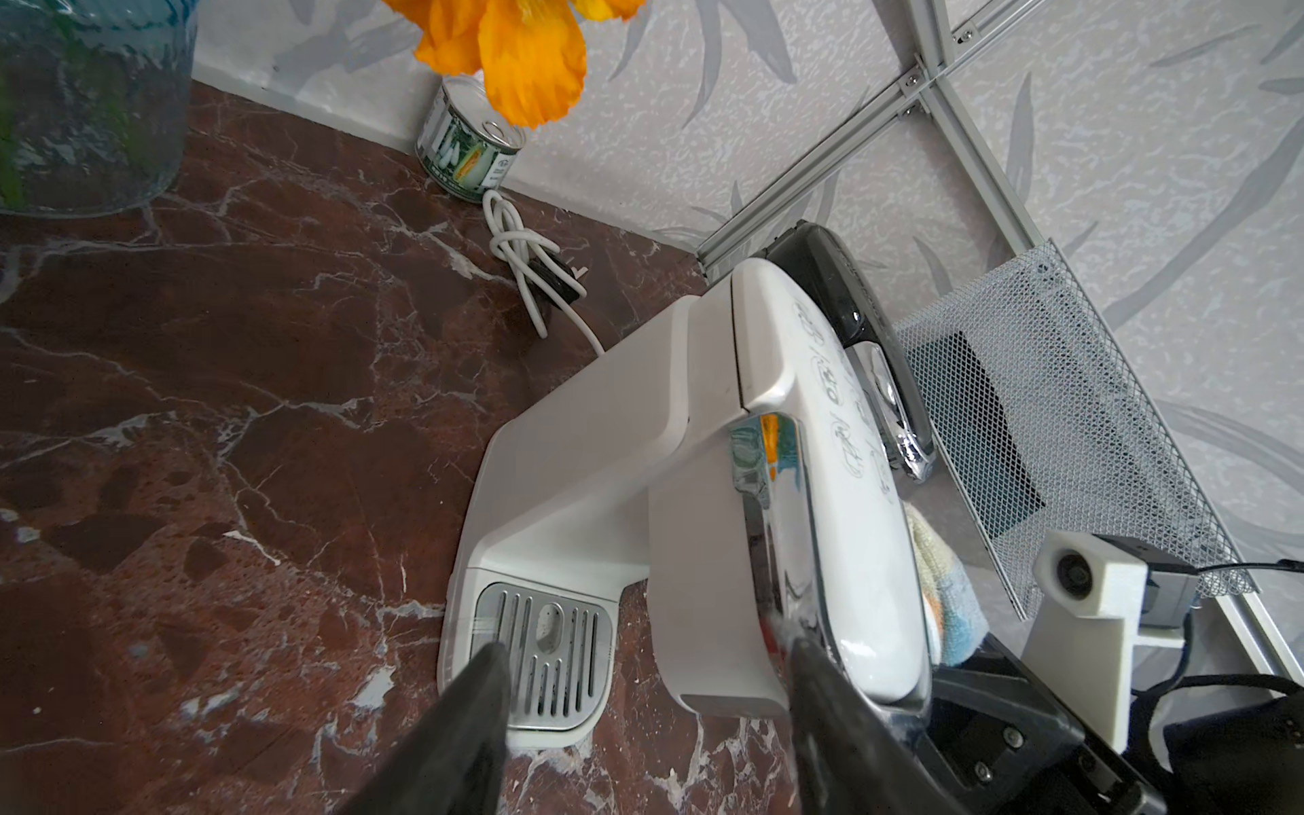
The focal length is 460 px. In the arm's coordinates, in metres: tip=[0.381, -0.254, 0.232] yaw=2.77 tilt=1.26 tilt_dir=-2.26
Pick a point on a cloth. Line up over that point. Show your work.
Cloth: pixel (957, 621)
Where the gripper would land: (333, 731)
Error right in the image ≈ 0.186 m
Error up in the image ≈ 0.036 m
Image right, in the arm's axes = (cos(yaw), sin(yaw)) = (cos(2.77), sin(2.77)) = (-0.932, 0.363)
Image up, in the arm's axes = (-sin(yaw), cos(yaw)) = (-0.363, -0.932)
Move = error right × image right + error up × image up = 0.186 × (-0.932, 0.363) + 0.036 × (-0.363, -0.932) = (-0.186, 0.034) m
New position = tip + move = (0.381, -0.254) + (-0.186, 0.034) = (0.195, -0.220) m
Length of the move = √((-0.186)² + 0.034²) = 0.189 m
Lined up already (within 0.02 m)? 0.189 ≥ 0.02, so no
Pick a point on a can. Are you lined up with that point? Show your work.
Can: pixel (468, 142)
Where the gripper would land: (333, 731)
Error right in the image ≈ -0.058 m (measured parallel to the ground, though from here the point appears right of the landing spot)
Error up in the image ≈ 0.377 m
Image right, in the arm's axes = (cos(yaw), sin(yaw)) = (cos(2.77), sin(2.77)) = (-0.932, 0.363)
Image up, in the arm's axes = (-sin(yaw), cos(yaw)) = (-0.363, -0.932)
Move = error right × image right + error up × image up = -0.058 × (-0.932, 0.363) + 0.377 × (-0.363, -0.932) = (-0.083, -0.372) m
New position = tip + move = (0.381, -0.254) + (-0.083, -0.372) = (0.298, -0.626) m
Length of the move = √((-0.083)² + (-0.372)²) = 0.381 m
Lined up (within 0.02 m)? 0.381 ≥ 0.02, so no
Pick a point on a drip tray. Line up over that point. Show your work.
Drip tray: pixel (554, 632)
Where the gripper would land: (333, 731)
Error right in the image ≈ 0.105 m
Error up in the image ≈ 0.054 m
Image right, in the arm's axes = (cos(yaw), sin(yaw)) = (cos(2.77), sin(2.77)) = (-0.932, 0.363)
Image up, in the arm's axes = (-sin(yaw), cos(yaw)) = (-0.363, -0.932)
Move = error right × image right + error up × image up = 0.105 × (-0.932, 0.363) + 0.054 × (-0.363, -0.932) = (-0.117, -0.012) m
New position = tip + move = (0.381, -0.254) + (-0.117, -0.012) = (0.264, -0.266) m
Length of the move = √((-0.117)² + (-0.012)²) = 0.118 m
Lined up already (within 0.02 m)? 0.118 ≥ 0.02, so no
